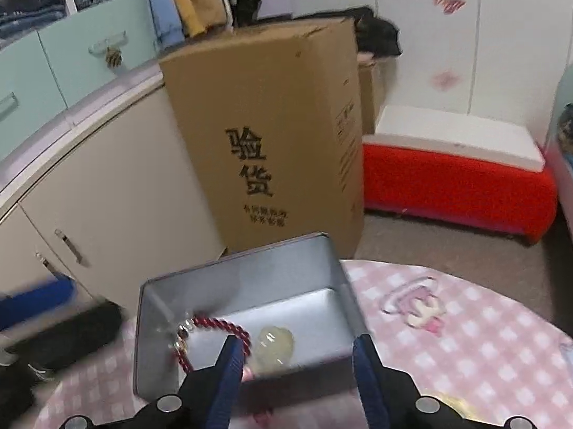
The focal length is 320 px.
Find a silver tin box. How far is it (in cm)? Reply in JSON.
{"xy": [240, 283], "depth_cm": 25.0}
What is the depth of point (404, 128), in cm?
109.3
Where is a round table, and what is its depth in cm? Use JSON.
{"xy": [481, 330], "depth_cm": 22.9}
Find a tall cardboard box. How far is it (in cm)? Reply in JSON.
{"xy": [277, 132], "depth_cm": 74.8}
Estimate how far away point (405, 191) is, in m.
1.165
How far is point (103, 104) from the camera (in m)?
0.694
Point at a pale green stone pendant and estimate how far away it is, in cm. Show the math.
Location: (275, 341)
Edges: (251, 348), (292, 355)
Size in the image = sqrt((292 - 251)^2 + (355 - 348)^2) = 42 px
Real size: about 3.3 cm
Distance = focal length * real size / size in the image = 320 * 3.3 / 42 = 25.1 cm
